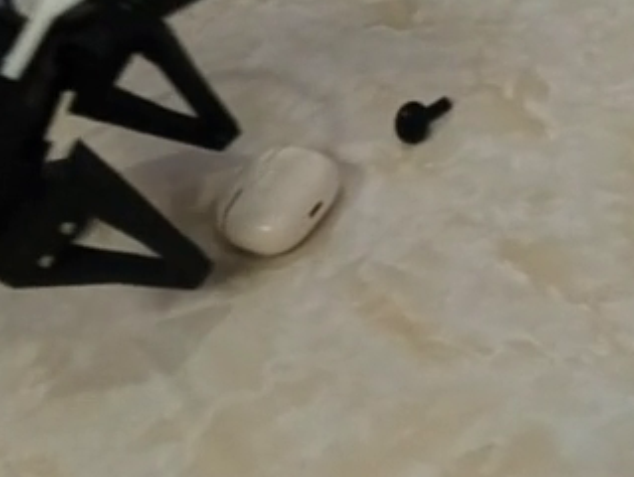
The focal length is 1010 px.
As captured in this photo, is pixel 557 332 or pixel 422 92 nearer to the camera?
pixel 557 332

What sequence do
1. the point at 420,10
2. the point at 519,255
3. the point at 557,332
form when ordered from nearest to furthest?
the point at 557,332
the point at 519,255
the point at 420,10

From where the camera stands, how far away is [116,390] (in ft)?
1.338

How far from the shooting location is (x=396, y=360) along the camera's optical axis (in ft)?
1.199

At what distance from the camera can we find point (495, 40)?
0.482m

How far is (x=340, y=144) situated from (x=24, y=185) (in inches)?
6.03

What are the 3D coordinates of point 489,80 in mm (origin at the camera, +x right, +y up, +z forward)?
(79, 73, 461)

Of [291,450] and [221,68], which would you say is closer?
[291,450]

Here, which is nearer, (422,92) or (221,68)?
(422,92)

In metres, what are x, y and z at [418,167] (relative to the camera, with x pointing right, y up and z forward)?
(0.044, 0.030, 0.435)

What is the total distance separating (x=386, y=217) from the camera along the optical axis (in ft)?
1.383

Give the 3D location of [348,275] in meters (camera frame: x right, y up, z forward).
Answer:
(0.013, -0.015, 0.405)

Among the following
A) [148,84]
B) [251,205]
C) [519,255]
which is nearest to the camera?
[519,255]

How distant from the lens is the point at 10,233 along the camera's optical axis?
37.2cm

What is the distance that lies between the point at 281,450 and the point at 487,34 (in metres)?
0.238

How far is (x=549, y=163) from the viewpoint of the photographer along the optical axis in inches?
16.10

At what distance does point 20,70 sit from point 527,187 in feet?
0.668

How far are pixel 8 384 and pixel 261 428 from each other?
0.443 ft

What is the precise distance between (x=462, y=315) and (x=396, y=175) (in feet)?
0.294

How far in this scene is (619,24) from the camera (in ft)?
1.498

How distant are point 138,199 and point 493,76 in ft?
0.593

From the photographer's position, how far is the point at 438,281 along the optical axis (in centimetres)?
38.6

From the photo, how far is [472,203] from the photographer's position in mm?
408
